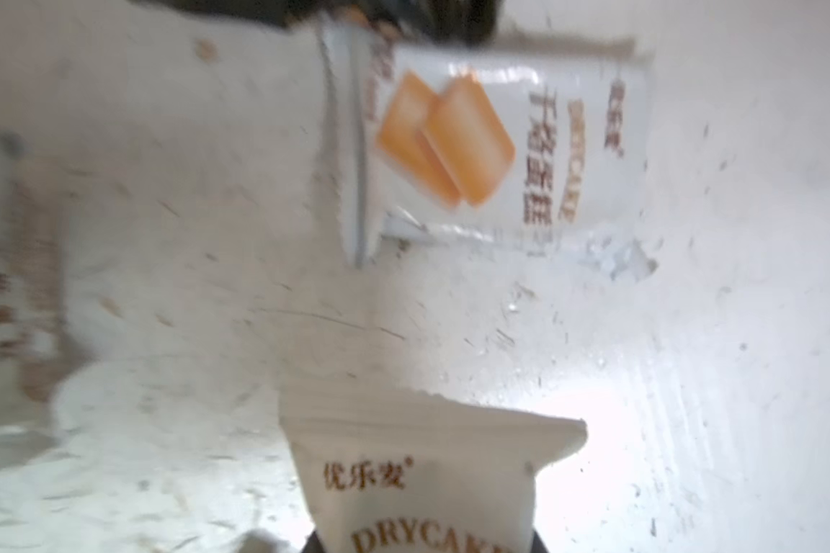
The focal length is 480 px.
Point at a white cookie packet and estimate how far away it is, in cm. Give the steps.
Pixel: (491, 147)
Opposite edges: (337, 144), (645, 157)
Apparent size = sqrt((645 - 337)^2 + (157 - 144)^2) = 308 px
Physical size: about 7.6 cm
Distance = focal length * physical size / apparent size = 480 * 7.6 / 308 = 11.8 cm
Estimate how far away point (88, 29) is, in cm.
11.5
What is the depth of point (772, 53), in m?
0.13
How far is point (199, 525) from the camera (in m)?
0.13
